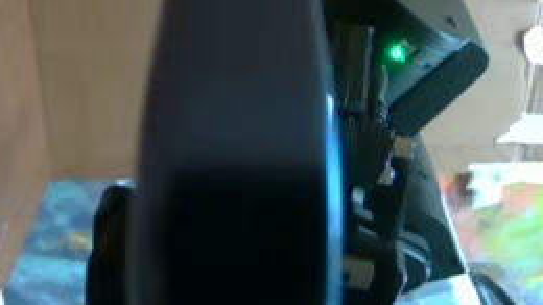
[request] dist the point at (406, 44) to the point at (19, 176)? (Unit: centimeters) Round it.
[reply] 72 cm.
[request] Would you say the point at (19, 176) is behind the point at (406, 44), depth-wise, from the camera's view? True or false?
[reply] True.
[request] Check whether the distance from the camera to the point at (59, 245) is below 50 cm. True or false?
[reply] False.
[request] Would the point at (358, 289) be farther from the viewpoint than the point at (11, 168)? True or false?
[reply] False.
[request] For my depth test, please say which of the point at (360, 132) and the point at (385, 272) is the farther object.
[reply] The point at (385, 272).
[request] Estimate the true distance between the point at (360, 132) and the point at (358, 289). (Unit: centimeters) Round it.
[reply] 7 cm.
